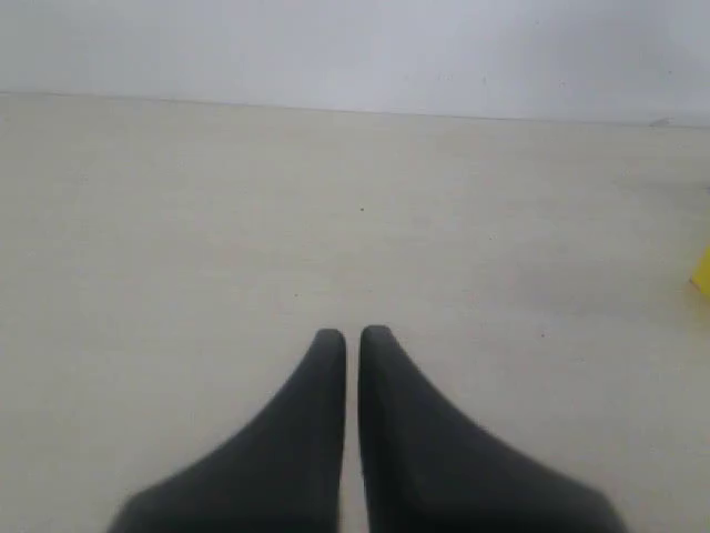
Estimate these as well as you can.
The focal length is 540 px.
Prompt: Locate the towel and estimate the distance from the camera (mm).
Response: I can't find the towel in this picture.

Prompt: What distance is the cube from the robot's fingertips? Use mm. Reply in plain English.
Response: It measures 403 millimetres.

